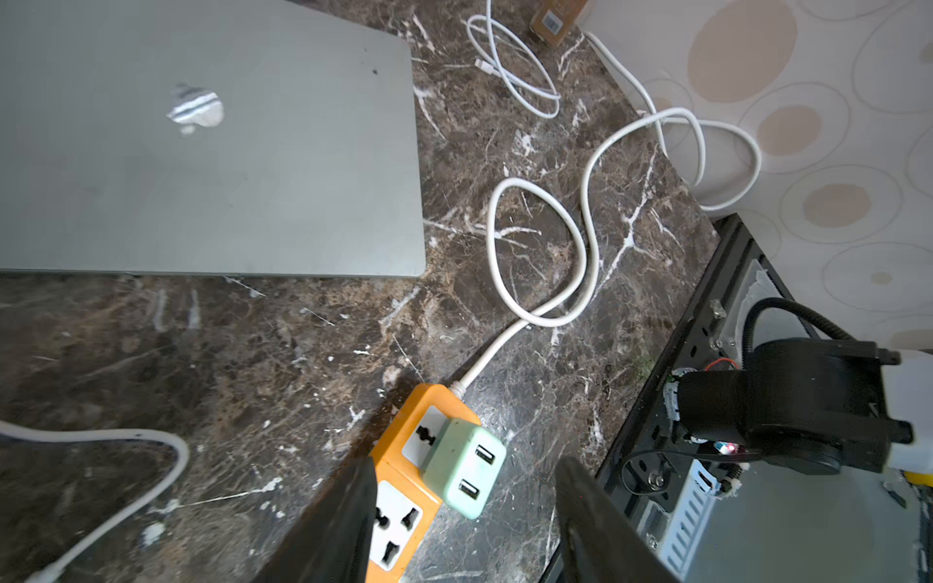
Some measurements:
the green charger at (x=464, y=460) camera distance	0.176m
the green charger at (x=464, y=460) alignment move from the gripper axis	0.001m right; 0.067m down
